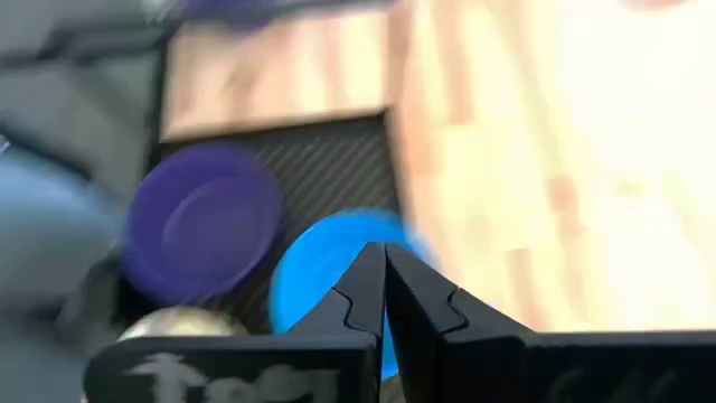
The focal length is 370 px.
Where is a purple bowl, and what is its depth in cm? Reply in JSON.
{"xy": [205, 211], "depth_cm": 32.8}
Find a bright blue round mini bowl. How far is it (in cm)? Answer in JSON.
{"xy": [321, 253], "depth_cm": 29.9}
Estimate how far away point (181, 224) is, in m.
0.32
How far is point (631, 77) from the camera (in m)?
0.37
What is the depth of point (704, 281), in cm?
30.6
